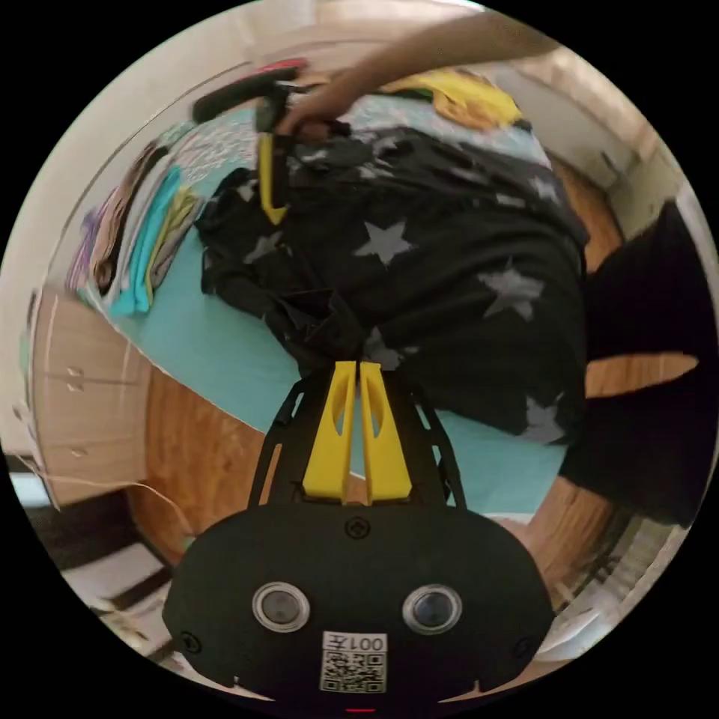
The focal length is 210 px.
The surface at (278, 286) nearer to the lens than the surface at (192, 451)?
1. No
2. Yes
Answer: 2
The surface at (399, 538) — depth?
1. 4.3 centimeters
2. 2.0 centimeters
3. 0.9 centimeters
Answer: 1
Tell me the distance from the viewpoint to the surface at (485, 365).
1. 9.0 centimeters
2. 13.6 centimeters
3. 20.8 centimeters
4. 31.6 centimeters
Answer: 3
